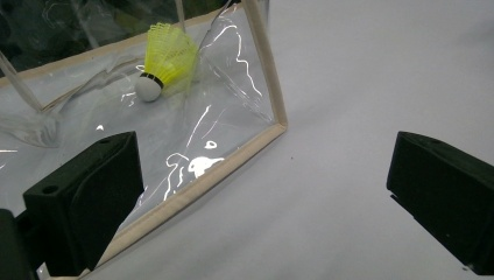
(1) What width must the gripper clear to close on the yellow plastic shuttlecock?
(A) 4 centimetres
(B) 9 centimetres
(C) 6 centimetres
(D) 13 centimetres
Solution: (C) 6 centimetres
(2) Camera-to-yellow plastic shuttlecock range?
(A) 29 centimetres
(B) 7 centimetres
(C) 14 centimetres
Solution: (A) 29 centimetres
